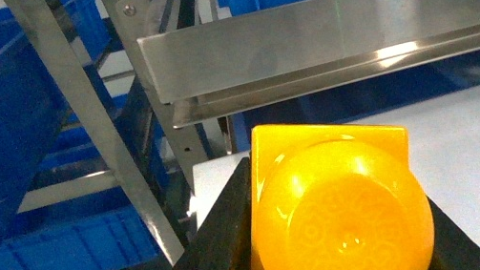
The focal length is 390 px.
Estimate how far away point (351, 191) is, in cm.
6.3
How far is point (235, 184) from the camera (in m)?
0.081
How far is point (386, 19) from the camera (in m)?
0.373
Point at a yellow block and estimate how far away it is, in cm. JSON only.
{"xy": [344, 226], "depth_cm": 6.2}
